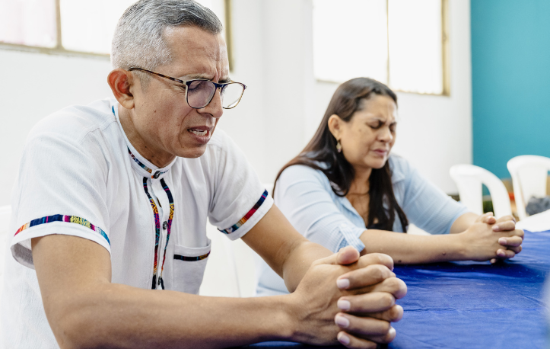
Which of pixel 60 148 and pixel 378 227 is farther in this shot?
pixel 378 227

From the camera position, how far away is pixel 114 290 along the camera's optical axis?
2.42 ft

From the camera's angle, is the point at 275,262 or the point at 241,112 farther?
the point at 241,112

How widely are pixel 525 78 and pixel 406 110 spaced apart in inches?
61.9

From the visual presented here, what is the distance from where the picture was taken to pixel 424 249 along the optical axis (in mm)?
1385

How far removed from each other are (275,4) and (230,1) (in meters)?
0.38

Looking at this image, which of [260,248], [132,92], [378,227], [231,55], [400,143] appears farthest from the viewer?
[400,143]

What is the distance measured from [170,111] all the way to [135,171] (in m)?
0.18

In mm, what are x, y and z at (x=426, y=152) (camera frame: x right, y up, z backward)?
(1877, 278, -5512)

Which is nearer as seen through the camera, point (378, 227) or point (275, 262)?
point (275, 262)

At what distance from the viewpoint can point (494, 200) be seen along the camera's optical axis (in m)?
3.36

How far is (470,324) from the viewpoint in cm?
77

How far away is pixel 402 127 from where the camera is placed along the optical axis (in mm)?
5227

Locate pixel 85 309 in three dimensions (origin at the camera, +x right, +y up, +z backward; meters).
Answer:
(-0.31, -0.22, -0.72)

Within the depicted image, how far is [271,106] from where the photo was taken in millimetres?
3934

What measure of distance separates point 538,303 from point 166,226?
0.86 metres

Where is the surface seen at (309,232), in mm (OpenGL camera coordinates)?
(127, -213, -1645)

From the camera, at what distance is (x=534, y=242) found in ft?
5.26

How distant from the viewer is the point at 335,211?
1.66 metres

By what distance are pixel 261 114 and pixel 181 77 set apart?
9.76 feet

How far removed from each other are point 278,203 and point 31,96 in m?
1.80

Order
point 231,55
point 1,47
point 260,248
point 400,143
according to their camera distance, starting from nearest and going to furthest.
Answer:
point 260,248 → point 1,47 → point 231,55 → point 400,143

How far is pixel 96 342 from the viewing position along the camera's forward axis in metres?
0.71
